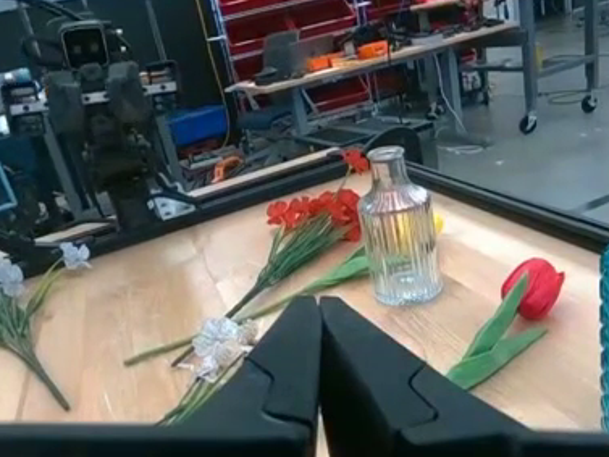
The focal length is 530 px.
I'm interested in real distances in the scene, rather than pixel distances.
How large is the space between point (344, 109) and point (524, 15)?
1.44 m

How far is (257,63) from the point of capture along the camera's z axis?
4.39m

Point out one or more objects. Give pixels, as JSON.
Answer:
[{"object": "clear vase", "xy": [401, 233]}]

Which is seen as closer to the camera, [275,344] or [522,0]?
[275,344]

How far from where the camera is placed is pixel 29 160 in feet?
8.34

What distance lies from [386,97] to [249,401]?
465.8 centimetres

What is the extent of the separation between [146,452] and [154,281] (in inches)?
23.07

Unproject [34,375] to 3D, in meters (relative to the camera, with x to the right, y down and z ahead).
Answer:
(-0.243, 0.133, 0.454)

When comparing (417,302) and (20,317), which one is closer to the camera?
(417,302)

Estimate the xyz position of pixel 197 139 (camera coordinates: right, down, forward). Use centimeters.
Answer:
(-90.9, -75.3, 437.4)

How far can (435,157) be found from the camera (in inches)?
101.22

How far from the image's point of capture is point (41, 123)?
538 mm

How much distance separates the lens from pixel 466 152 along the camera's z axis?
11.527 feet

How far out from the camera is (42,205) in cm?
272.4

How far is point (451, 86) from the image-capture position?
3701 mm

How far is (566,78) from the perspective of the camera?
14.504 ft

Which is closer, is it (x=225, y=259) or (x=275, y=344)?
(x=275, y=344)

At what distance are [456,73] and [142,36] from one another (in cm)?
254.1
